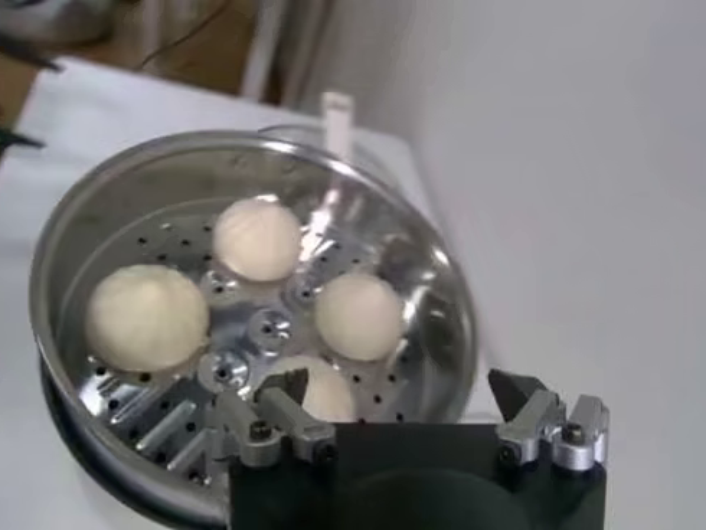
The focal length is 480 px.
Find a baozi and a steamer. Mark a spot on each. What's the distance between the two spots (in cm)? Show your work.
Baozi: pixel (146, 317), depth ≈ 30.2 cm
Steamer: pixel (85, 231), depth ≈ 32.9 cm
Difference in the image plane ≈ 8.0 cm
Depth difference = 32.9 - 30.2 = 2.7 cm
Total distance = √(difference in the image plane² + depth difference²) = √(8.0² + 2.7²) = 8.4 cm
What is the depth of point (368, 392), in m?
0.383
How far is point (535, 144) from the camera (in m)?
0.613
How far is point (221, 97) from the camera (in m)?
0.786
